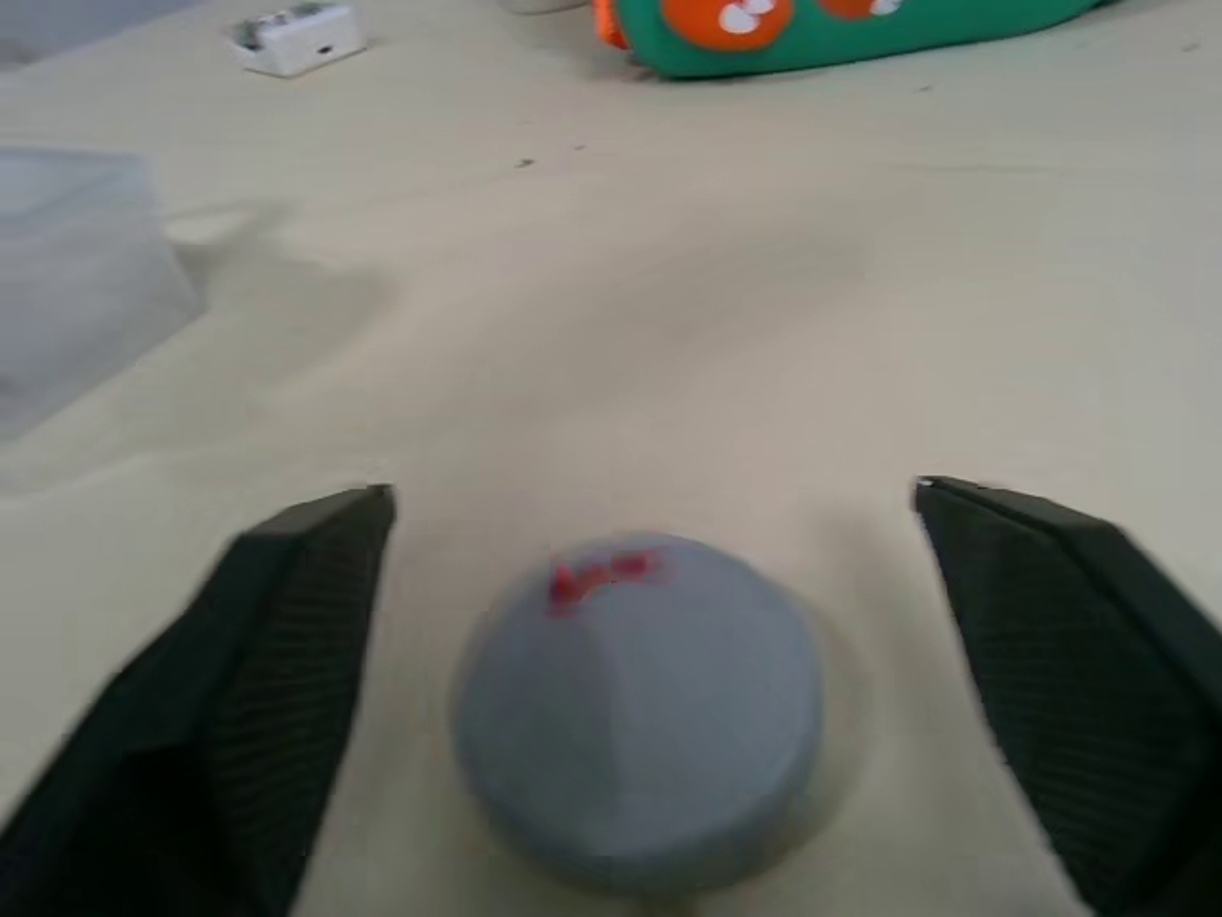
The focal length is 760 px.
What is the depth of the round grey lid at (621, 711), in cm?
9.7
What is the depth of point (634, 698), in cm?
9.5
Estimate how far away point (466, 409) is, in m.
0.180
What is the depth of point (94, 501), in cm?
18.0
